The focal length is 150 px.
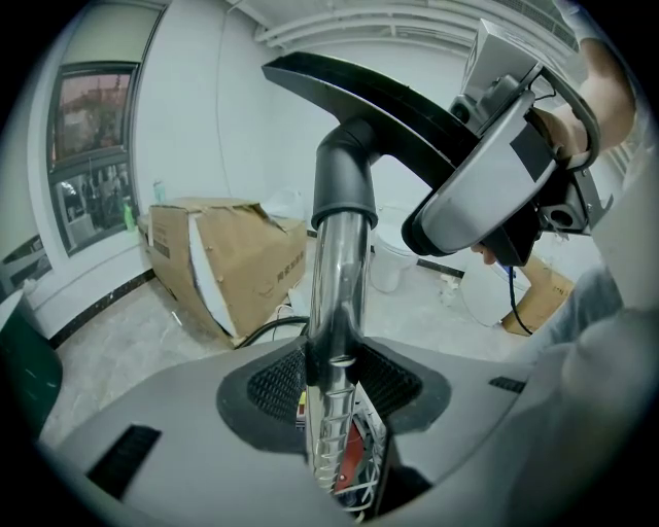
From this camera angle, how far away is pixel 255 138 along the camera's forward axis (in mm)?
1393

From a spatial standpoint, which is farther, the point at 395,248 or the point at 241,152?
the point at 241,152

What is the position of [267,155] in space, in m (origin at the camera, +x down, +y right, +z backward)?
(-1.293, -0.804, -1.621)

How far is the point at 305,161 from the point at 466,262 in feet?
7.275

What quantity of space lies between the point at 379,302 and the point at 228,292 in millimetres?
968

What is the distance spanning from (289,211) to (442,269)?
6.002ft

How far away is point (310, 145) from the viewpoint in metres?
1.492

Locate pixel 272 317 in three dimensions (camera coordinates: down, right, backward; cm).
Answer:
(33.3, -35.0, -84.1)

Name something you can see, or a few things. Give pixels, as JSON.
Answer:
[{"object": "black nozzle", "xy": [381, 94]}, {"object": "chrome vacuum wand", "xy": [335, 300]}]

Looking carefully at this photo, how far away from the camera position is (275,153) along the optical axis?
161.5 cm

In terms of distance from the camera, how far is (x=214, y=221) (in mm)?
431

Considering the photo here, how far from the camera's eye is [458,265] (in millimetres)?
1533

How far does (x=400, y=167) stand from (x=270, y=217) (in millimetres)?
1393

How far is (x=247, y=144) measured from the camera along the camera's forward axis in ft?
4.431

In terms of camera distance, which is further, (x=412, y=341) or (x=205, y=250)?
(x=412, y=341)

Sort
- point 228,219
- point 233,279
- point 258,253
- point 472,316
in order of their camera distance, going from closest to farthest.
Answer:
point 228,219
point 233,279
point 258,253
point 472,316

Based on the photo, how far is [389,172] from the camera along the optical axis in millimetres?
1417

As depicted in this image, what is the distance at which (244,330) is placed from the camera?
681 millimetres
